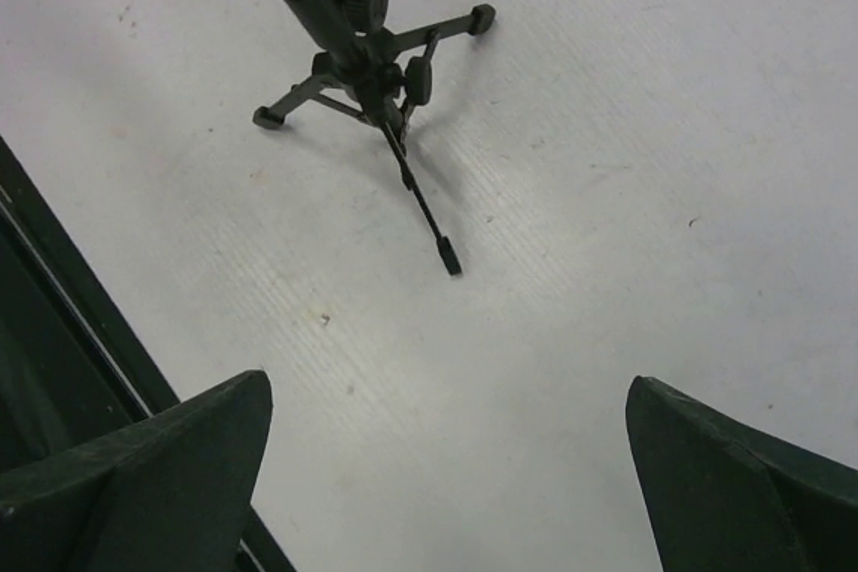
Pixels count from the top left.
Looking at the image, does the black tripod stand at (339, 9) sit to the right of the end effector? Nope
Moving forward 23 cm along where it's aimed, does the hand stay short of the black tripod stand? Nope
